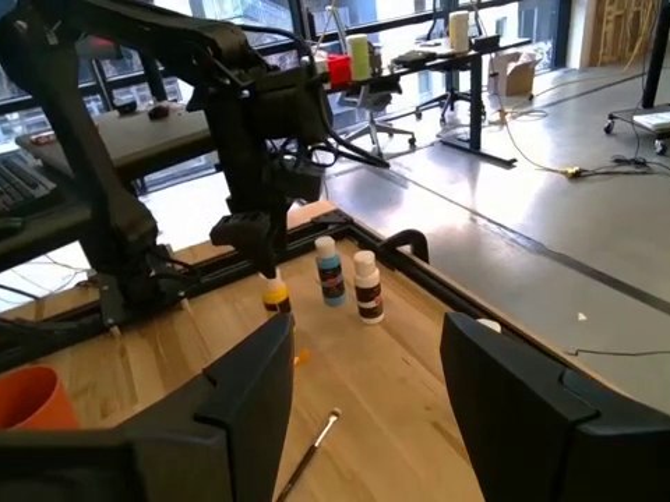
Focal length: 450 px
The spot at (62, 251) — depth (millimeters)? 1068
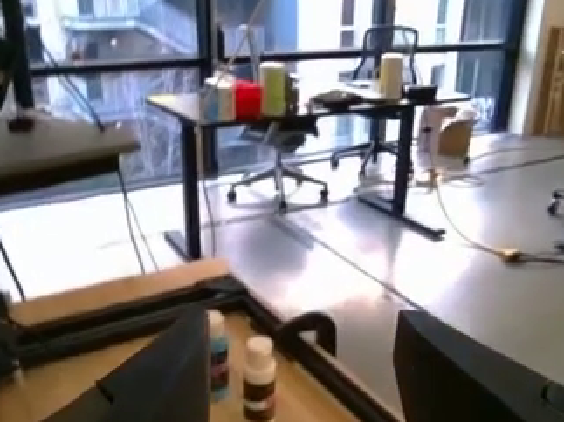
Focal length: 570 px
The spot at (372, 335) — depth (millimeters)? 2322
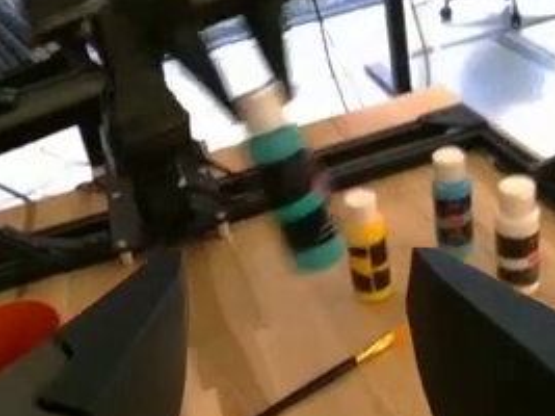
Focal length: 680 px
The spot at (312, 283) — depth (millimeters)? 634
